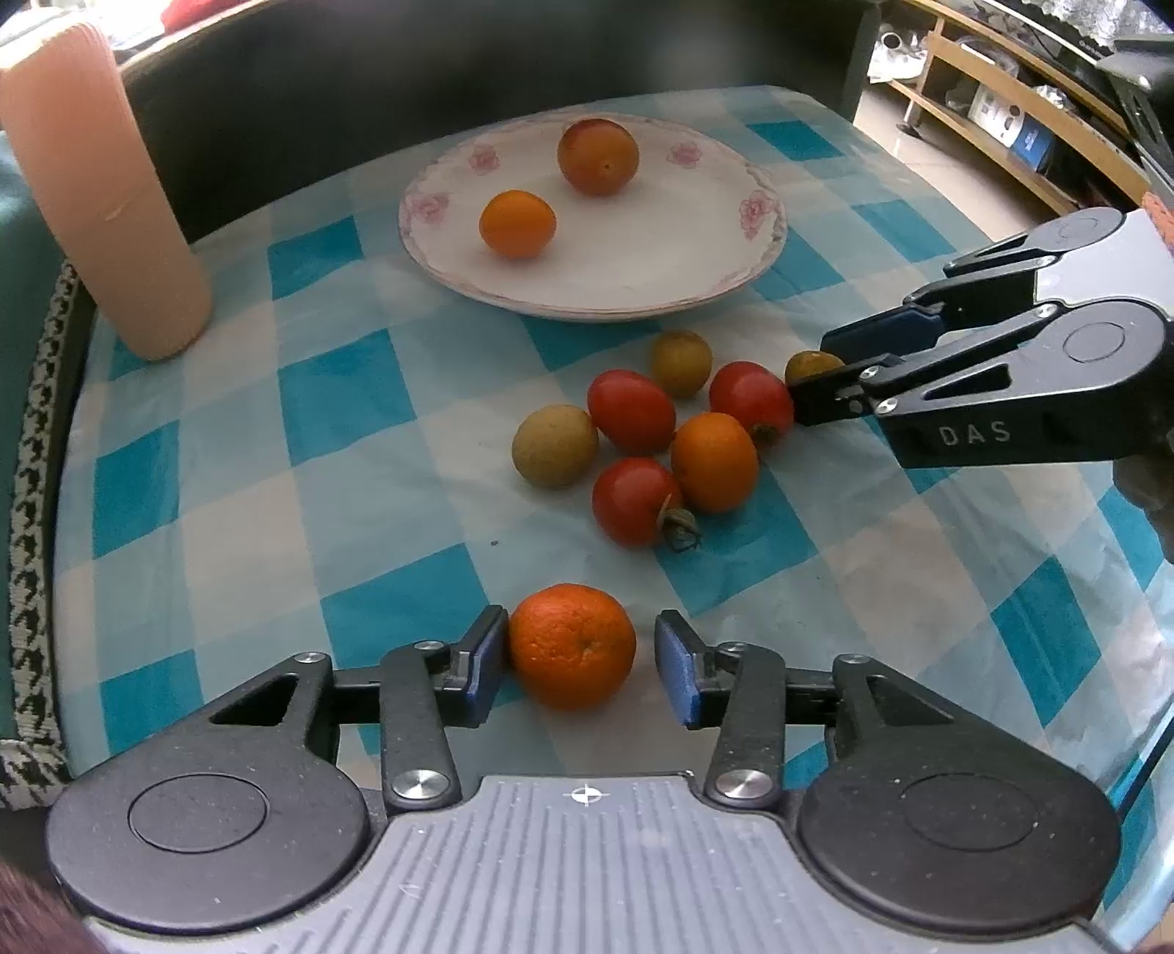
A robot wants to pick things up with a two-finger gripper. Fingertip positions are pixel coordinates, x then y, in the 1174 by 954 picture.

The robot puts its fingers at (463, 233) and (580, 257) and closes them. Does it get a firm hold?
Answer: Yes

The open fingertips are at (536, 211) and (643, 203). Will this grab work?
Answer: No

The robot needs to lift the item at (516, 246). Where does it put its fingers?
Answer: [[461, 250], [577, 238]]

